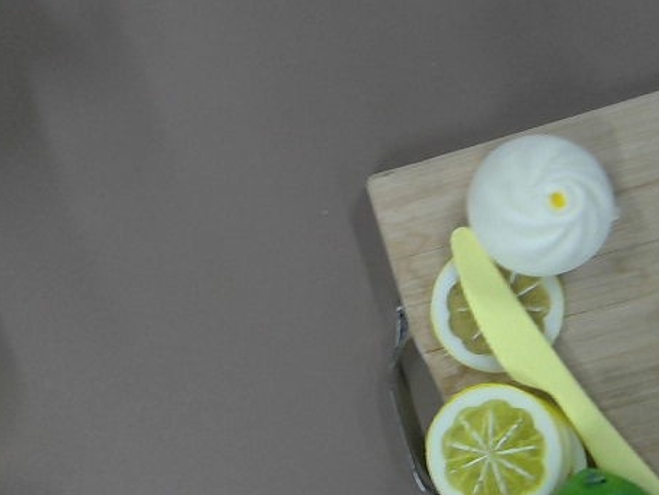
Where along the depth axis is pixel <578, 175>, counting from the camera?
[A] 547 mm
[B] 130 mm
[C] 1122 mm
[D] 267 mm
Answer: D
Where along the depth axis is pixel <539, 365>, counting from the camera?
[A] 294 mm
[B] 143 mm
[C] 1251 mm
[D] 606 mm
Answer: A
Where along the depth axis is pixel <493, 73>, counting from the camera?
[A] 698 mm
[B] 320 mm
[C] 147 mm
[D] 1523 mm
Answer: B
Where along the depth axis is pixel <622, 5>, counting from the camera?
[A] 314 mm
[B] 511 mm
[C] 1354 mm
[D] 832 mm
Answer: A
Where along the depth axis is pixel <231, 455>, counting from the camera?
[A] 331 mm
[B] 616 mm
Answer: A
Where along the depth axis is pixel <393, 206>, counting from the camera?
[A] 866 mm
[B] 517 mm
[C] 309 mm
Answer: C
